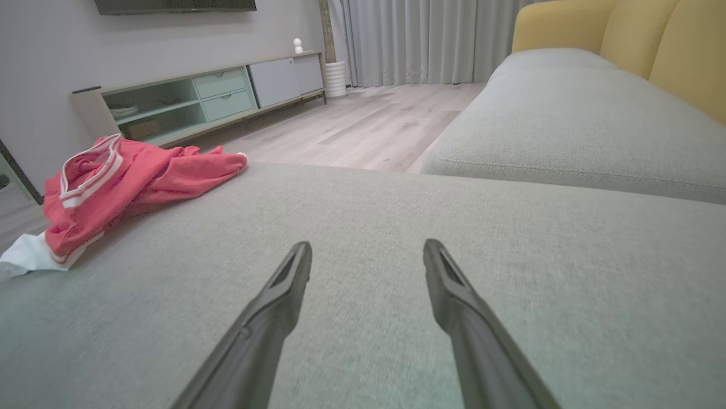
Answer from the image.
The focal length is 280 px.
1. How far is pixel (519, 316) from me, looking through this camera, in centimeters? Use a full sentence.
Pixel (519, 316) lies at roughly 16.4 cm from the camera.
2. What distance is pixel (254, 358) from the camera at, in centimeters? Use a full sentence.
In this image, the depth of pixel (254, 358) is roughly 6.3 cm.
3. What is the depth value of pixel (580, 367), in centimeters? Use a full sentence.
Pixel (580, 367) has a depth from the camera of 13.5 cm.
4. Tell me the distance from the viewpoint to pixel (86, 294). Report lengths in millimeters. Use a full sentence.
Looking through the camera, pixel (86, 294) is about 246 mm away.
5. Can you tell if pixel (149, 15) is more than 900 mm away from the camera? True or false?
true
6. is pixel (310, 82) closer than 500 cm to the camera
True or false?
true
